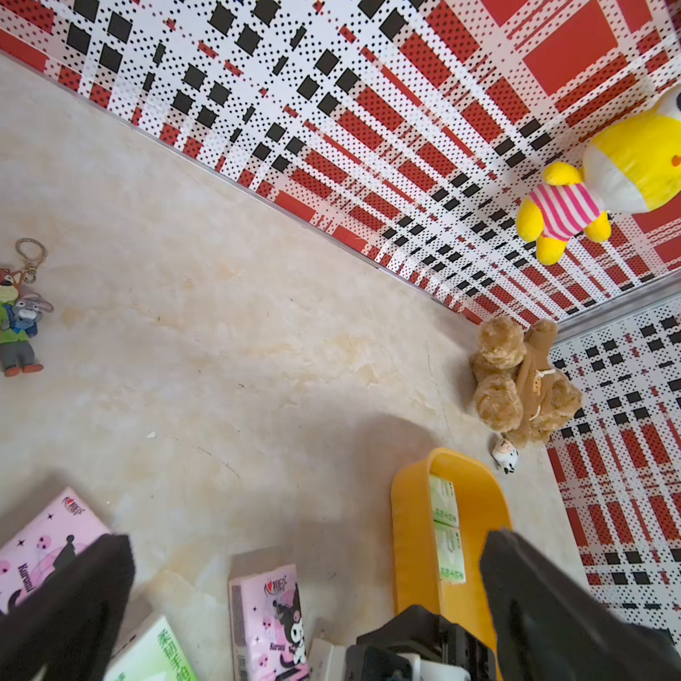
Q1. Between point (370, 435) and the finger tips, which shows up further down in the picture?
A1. the finger tips

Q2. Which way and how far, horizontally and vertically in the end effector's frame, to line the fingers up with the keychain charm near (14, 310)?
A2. left 8.2 inches, then down 0.8 inches

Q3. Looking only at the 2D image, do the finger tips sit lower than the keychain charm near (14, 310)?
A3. yes

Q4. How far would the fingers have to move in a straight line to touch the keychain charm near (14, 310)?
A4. 11.1 inches

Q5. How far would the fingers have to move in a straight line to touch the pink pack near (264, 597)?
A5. 9.7 inches

